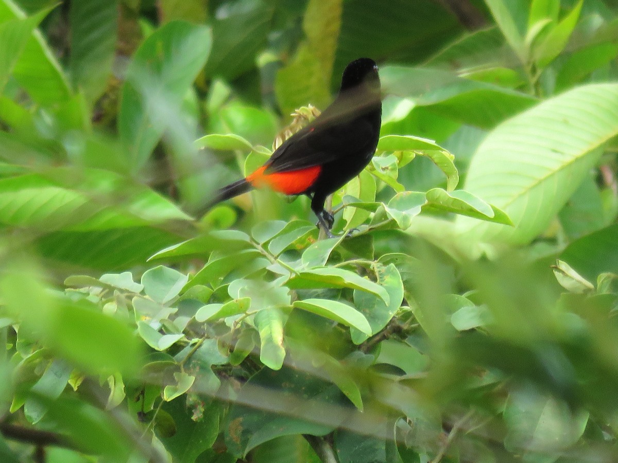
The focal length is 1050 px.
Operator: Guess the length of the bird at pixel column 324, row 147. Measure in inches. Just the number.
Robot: 6.1
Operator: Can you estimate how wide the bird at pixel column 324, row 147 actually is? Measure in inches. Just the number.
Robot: 2.0
